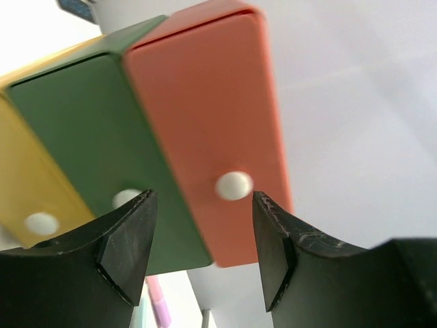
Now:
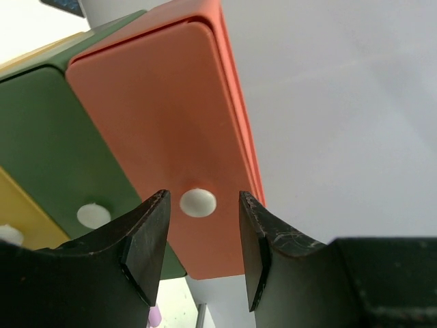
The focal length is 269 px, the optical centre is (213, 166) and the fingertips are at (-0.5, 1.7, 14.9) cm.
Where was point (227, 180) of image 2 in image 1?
[263, 164]
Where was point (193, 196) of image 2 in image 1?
[231, 178]
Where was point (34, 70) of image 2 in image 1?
[94, 57]
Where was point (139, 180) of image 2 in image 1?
[181, 163]
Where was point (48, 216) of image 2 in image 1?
[84, 203]
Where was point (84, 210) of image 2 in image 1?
[122, 195]
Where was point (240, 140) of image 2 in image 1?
[276, 126]
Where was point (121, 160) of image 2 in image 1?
[164, 144]
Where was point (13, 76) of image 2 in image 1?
[73, 63]
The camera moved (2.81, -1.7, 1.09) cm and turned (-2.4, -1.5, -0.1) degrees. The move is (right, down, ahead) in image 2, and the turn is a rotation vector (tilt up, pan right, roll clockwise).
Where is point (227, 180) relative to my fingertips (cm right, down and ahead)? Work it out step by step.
Same point in image 1: (263, 164)
Lens distortion: small
Corrected for the turn = (263, 164) rotated by (2.4, 1.5, 0.1) degrees = (270, 153)
Shift in x = 270 - 227 = 43 px
Pixels from centre = 270 - 213 = 57 px
Depth = (focal length * move right - pixels from centre * move ahead) / shift = (269 * 2.81 - 57 * 1.09) / 43 = (755.89 - 62.13) / 43 = 693.76 / 43 = 16.1 cm
Right of the camera = (x - centre x) * depth / focal length = (227 - 213) * 16.1 / 269 = 0.8 cm
Down from the camera = (y - centre y) * depth / focal length = (180 - 166) * 16.1 / 269 = 0.8 cm
Offset = (right, down, depth) - fingertips = (0.8, 0.8, 16.1) - (-0.5, 1.7, 14.9) = (1.3, -0.9, 1.2) cm
Between the fingers? maybe
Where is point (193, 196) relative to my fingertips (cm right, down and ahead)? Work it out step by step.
Same point in image 1: (231, 178)
Lens distortion: small
Corrected for the turn = (231, 178) rotated by (2.4, 1.5, 0.1) degrees = (238, 167)
Shift in x = 238 - 193 = 45 px
Pixels from centre = 238 - 213 = 25 px
Depth = (focal length * move right - pixels from centre * move ahead) / shift = (269 * 2.81 - 25 * 1.09) / 45 = (755.89 - 27.25) / 45 = 728.64 / 45 = 16.2 cm
Right of the camera = (x - centre x) * depth / focal length = (193 - 213) * 16.2 / 269 = -1.2 cm
Down from the camera = (y - centre y) * depth / focal length = (196 - 166) * 16.2 / 269 = 1.8 cm
Offset = (right, down, depth) - fingertips = (-1.2, 1.8, 16.2) - (-0.5, 1.7, 14.9) = (-0.7, 0.1, 1.3) cm
Between the fingers? maybe
